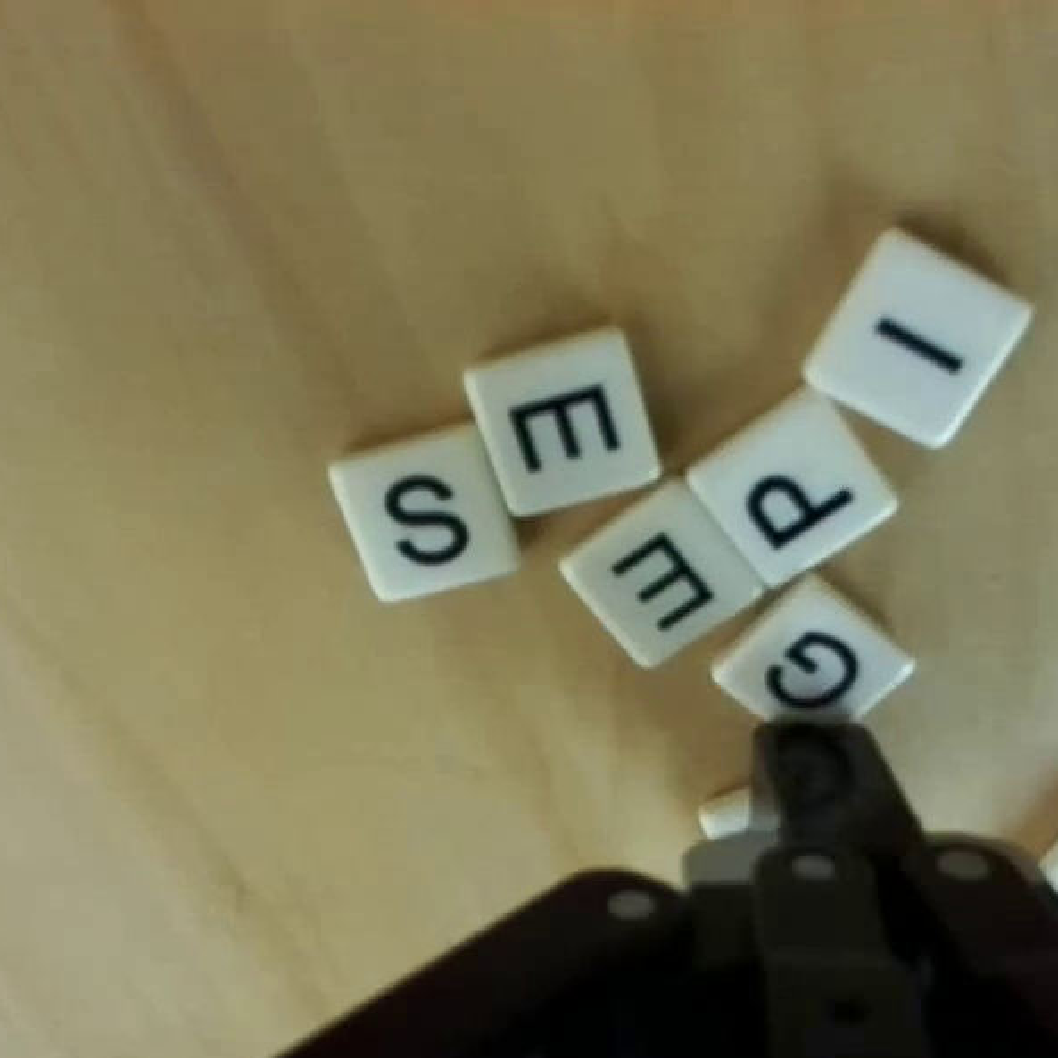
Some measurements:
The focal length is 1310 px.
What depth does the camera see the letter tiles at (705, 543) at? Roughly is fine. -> In this image, the depth of the letter tiles at (705, 543) is roughly 6 inches.
